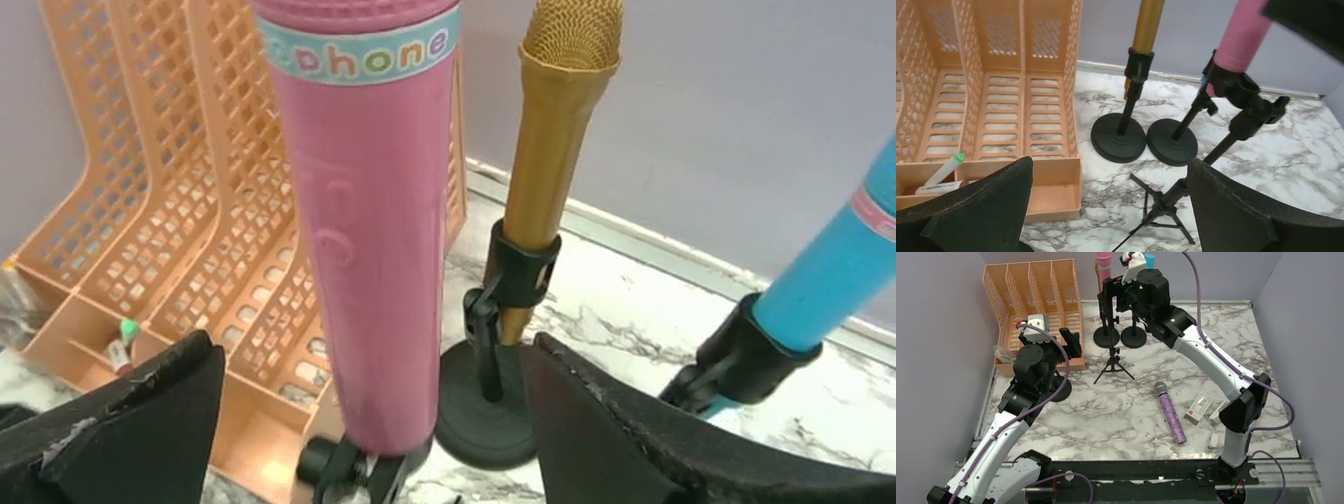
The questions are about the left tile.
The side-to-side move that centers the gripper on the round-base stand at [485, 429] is 3.1 inches right.
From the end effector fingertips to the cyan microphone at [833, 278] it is 9.2 inches.
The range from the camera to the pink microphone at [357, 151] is 4.4 inches.
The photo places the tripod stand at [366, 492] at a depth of 7.8 inches.
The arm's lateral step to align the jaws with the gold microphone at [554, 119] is 3.5 inches right.
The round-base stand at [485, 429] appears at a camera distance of 19.2 inches.
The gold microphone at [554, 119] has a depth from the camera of 12.3 inches.
